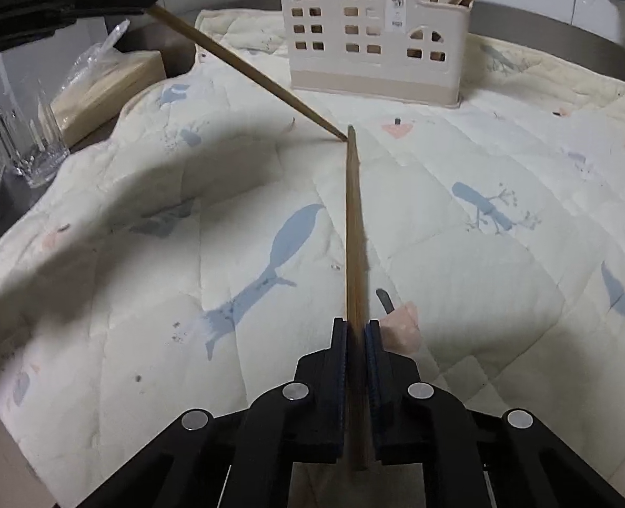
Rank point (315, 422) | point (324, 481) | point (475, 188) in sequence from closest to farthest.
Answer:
point (315, 422), point (324, 481), point (475, 188)

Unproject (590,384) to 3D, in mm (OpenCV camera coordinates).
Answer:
(117, 58, 93)

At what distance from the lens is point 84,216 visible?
217mm

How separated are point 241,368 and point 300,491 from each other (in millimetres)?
55

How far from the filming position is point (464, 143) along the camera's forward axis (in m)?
0.227

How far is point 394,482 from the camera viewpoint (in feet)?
0.289

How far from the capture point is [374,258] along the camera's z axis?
0.158 meters

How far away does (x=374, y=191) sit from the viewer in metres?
0.193

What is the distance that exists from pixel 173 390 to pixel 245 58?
447mm

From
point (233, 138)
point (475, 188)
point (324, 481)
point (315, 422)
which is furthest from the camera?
point (233, 138)

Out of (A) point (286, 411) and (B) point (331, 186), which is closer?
(A) point (286, 411)

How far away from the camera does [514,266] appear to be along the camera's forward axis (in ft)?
0.467

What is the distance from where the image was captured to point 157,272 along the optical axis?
168mm

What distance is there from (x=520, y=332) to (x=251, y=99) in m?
0.332

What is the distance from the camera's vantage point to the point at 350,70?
0.948ft

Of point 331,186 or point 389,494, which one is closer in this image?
point 389,494

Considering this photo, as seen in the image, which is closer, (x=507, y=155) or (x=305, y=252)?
(x=305, y=252)

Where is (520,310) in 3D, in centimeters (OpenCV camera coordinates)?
(9.5, 2.7, 12.5)

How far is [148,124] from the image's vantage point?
319 mm

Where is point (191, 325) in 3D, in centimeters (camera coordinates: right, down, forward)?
(-5.7, 3.3, 14.3)

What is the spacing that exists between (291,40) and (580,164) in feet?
1.033

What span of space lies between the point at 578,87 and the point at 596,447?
39.5 cm

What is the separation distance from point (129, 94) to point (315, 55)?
0.332 meters
